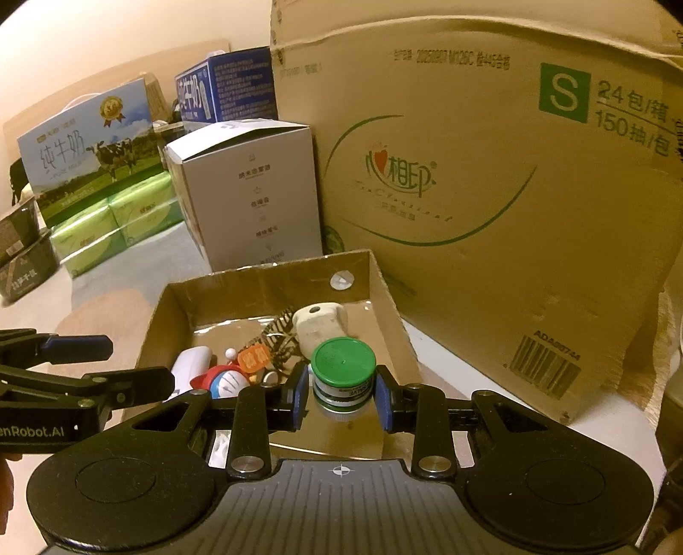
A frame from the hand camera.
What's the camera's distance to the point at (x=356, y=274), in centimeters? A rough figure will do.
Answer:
Maybe 33 centimeters.
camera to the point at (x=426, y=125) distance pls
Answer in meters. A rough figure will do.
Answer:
That's 0.19 meters.
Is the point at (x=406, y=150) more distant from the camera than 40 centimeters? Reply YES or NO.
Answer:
NO.
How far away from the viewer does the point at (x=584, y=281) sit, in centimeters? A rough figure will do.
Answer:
Somewhere near 15 centimeters.
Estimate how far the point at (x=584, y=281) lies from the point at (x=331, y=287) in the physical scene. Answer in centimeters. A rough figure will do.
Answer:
approx 24 centimeters
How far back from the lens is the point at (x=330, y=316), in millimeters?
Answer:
Maybe 265 millimeters.
